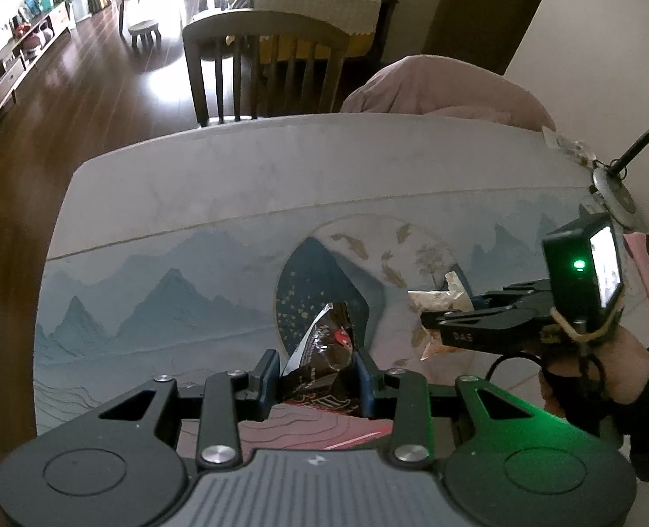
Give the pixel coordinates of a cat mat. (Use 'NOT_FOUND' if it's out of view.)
NOT_FOUND
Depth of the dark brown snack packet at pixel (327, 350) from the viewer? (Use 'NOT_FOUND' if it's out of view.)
About 132 mm
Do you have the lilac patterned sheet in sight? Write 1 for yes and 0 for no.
0
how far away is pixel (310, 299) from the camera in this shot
About 351 mm
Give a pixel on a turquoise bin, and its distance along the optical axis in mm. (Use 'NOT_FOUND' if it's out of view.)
NOT_FOUND
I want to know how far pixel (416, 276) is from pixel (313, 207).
About 151 mm
